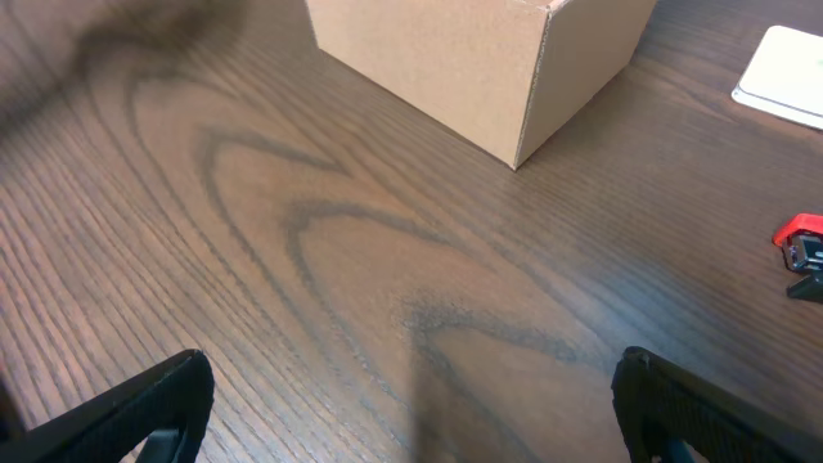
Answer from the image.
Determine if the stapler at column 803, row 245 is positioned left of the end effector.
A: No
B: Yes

A

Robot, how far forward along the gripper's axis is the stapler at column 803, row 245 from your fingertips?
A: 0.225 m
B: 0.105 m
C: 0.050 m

B

